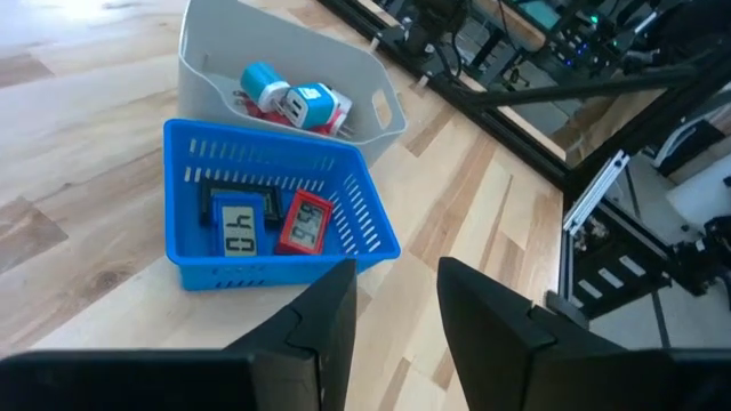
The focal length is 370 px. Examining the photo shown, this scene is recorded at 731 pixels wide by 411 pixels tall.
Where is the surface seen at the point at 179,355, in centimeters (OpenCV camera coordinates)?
(-1.8, 1.4, 3.4)

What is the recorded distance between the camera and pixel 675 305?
2653mm

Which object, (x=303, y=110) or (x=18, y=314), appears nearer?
(x=18, y=314)

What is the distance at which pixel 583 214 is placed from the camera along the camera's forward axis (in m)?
0.559

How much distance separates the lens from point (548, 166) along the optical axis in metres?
0.637

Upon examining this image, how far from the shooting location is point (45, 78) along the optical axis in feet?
0.948

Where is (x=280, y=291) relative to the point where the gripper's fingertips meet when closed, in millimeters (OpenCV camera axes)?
(-74, 42, 161)

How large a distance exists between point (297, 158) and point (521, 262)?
29.8 centimetres

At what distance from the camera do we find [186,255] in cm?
25.3

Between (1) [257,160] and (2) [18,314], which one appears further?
(1) [257,160]

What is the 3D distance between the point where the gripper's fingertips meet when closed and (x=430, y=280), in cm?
25.2

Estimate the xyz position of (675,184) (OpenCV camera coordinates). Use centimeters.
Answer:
(346.3, -27.6, 411.4)

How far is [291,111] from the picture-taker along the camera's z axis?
13.42 inches

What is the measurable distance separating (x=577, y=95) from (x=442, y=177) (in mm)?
267

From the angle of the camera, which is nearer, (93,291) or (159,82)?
(93,291)

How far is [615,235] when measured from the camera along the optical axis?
635mm

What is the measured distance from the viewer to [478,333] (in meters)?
0.077

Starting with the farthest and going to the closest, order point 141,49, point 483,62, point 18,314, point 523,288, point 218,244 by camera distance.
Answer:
point 483,62 → point 523,288 → point 141,49 → point 218,244 → point 18,314

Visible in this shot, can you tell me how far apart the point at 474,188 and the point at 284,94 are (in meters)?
0.287

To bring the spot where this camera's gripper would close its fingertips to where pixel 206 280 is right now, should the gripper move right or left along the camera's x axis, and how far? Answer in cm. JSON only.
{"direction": "left", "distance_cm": 11.1}

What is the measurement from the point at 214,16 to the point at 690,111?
0.614m

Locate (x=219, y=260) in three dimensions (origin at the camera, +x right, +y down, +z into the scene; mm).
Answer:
(-81, 28, 201)

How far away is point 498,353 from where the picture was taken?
0.227ft

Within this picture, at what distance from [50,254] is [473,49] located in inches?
138.66

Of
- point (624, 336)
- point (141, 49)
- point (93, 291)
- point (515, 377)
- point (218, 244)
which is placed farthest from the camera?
point (624, 336)

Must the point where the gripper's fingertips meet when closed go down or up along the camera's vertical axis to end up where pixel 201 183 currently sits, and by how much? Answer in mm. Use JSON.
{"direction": "up", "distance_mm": 39}

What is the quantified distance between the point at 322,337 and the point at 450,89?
0.638m
